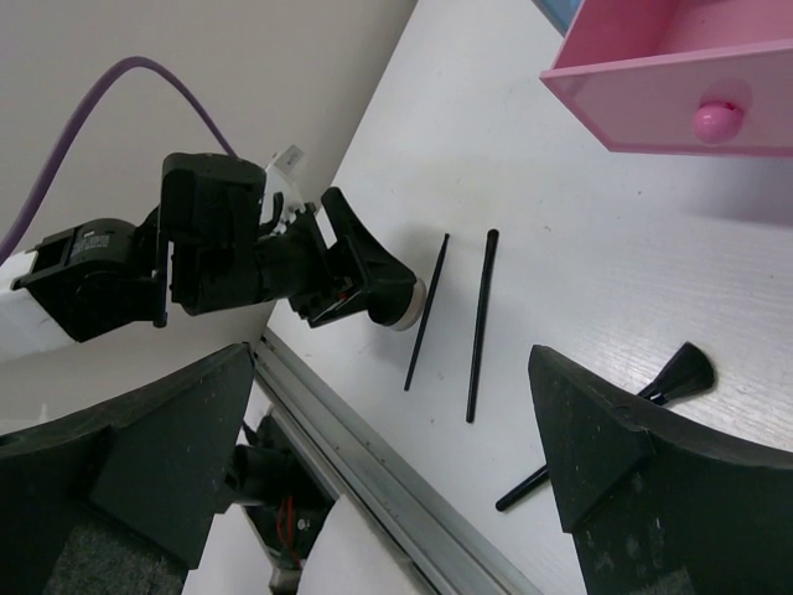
[request] The pink drawer at (659, 74) sideways from the fingers: how far? Measure in centimetres. A rough figure will do. Don't use digits.
[reply] right by eleven centimetres
[request] How much approach distance remains between the fingertips and the pink drawer at (659, 74)? Measure in centimetres. A rough figure will do. Don't use digits.
[reply] twelve centimetres
